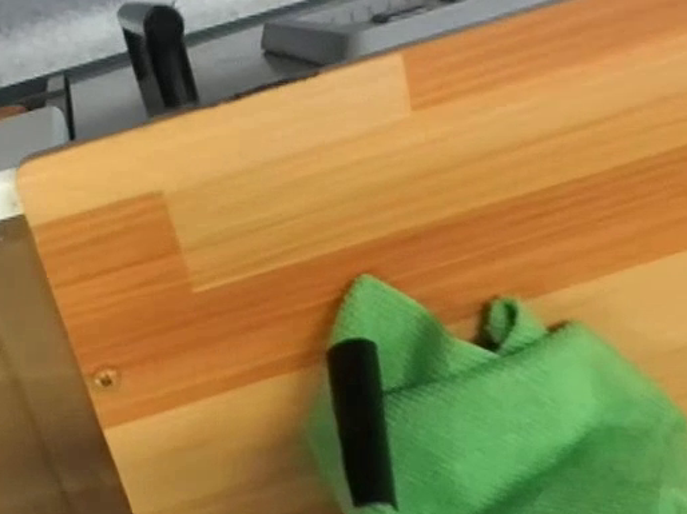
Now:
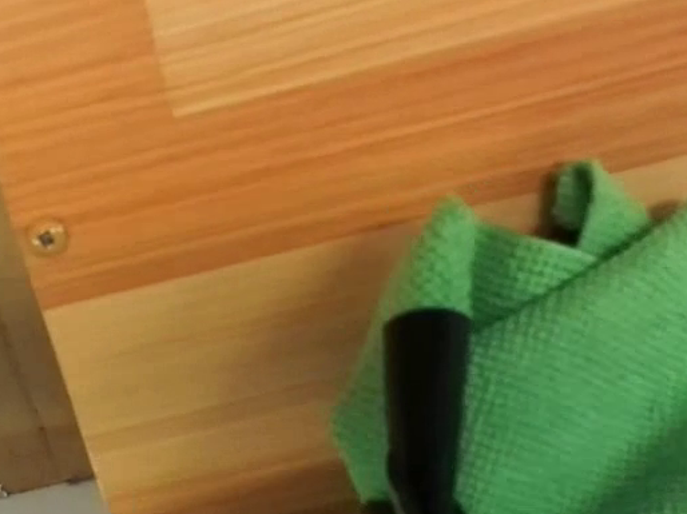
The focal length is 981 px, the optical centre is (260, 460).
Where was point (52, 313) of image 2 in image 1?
[110, 430]
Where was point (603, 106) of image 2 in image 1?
[487, 266]
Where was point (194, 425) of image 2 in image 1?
[214, 500]
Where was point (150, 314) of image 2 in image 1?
[180, 426]
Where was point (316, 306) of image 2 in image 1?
[297, 411]
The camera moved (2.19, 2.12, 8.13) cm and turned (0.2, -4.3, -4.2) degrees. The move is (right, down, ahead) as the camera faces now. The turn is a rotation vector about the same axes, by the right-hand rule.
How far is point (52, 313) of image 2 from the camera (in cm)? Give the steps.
In image 1: (110, 430)
Lens distortion: small
Corrected for the turn = (110, 430) rotated by (-0.2, 4.3, 4.2) degrees = (187, 426)
Parallax in x = 187 - 52 = 135 px
Pixels from centre = 187 - 260 = -73 px
Depth = (focal length * move right - pixels from centre * move ahead) / parallax = (981 * 2.19 - (-73) * 8.13) / 135 = (2148.39 - (-593.49)) / 135 = 2741.88 / 135 = 20.3 cm
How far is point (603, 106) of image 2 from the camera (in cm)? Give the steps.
In image 1: (487, 266)
Lens distortion: small
Corrected for the turn = (487, 266) rotated by (-0.2, 4.3, 4.2) degrees = (580, 286)
Parallax in y = 286 - 106 = 180 px
Pixels from centre = 286 - 460 = -174 px
Depth = (focal length * move down - pixels from centre * move ahead) / parallax = (981 * 2.12 - (-174) * 8.13) / 180 = (2079.72 - (-1414.62)) / 180 = 3494.34 / 180 = 19.4 cm
